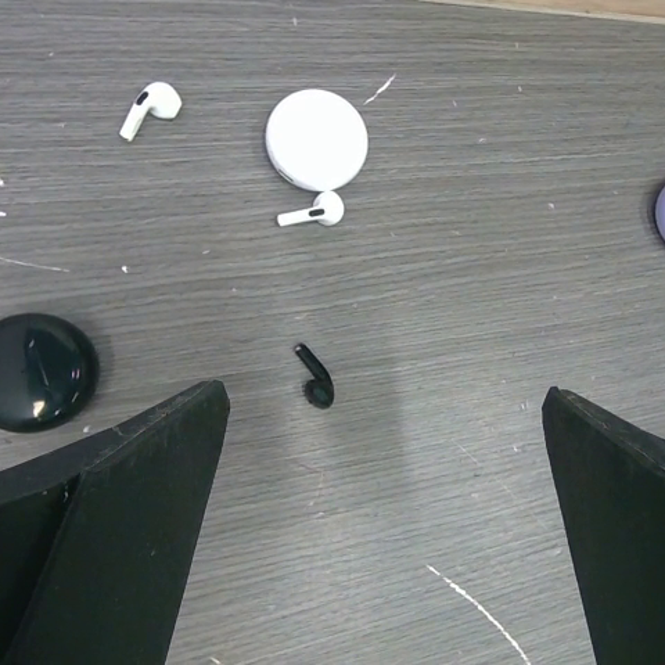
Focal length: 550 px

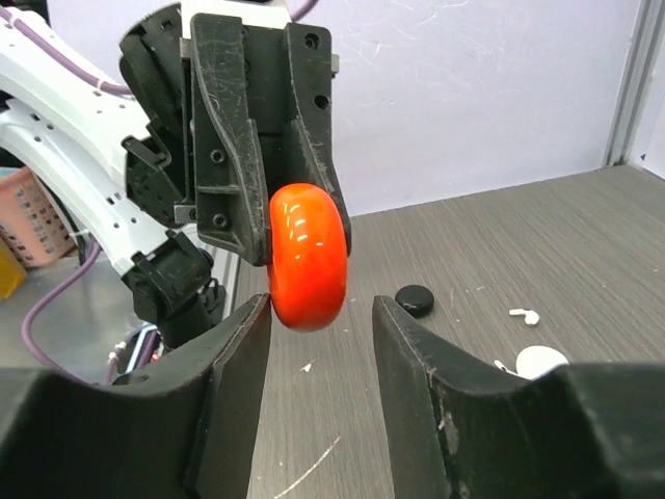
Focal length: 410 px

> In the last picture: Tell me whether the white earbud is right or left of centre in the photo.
Right
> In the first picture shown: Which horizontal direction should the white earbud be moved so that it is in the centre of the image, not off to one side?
Right
